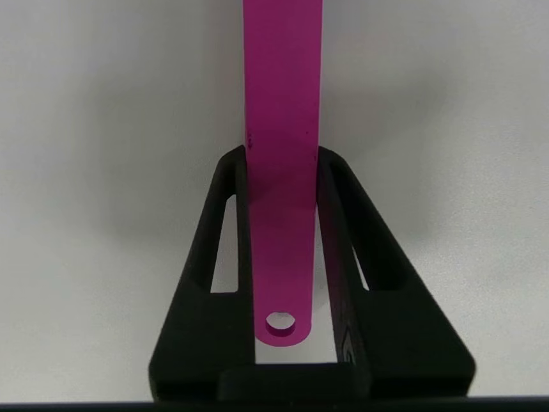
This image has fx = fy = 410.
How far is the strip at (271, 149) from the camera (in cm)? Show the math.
Physical size ≈ 1.9 cm
Edge pixels: (246, 149), (317, 149)
Size in the image = 317 - 246 = 71 px
Distance = focal length * physical size / size in the image = 410 * 1.9 / 71 = 11.0 cm
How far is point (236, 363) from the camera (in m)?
0.07
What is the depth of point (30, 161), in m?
0.13
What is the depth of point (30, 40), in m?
0.12
